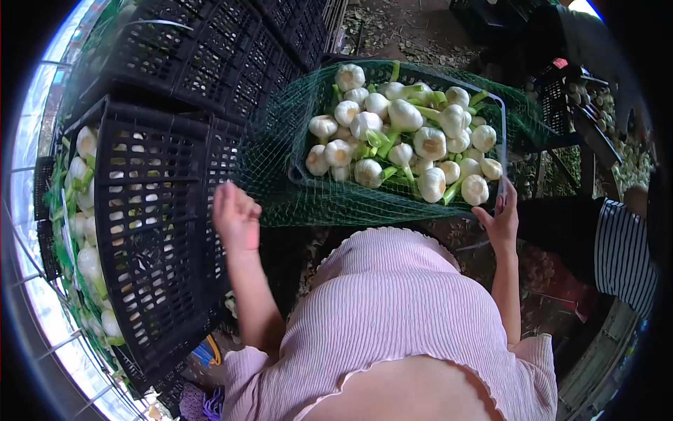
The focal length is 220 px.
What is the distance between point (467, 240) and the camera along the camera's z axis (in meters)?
1.269

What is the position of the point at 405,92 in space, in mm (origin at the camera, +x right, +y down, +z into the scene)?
(150, -261, 380)

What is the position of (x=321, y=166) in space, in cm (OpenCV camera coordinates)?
(-2.3, -10.2, 42.4)

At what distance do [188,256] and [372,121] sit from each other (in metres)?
0.429

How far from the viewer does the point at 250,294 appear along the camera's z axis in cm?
30.3

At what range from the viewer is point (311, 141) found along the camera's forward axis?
0.431 metres

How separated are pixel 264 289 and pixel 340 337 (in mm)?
181

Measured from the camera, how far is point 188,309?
13.75 inches

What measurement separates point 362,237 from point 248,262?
0.211 meters

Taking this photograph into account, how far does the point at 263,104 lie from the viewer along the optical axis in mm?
788

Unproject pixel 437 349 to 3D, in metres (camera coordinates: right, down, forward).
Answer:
(0.094, 0.119, 0.153)

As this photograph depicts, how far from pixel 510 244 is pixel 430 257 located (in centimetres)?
15.5

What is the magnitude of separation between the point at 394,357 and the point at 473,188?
33.6cm

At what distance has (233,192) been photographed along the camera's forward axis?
296 millimetres

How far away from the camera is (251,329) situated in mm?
297

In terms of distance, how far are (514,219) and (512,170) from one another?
1282 mm

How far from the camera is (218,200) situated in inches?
11.24

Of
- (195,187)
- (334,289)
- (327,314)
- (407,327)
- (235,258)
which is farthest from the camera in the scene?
(195,187)

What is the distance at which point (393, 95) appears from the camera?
1.273ft

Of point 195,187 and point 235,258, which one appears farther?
point 195,187

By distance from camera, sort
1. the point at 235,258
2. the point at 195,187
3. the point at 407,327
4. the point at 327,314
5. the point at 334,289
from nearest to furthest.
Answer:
1. the point at 407,327
2. the point at 327,314
3. the point at 334,289
4. the point at 235,258
5. the point at 195,187
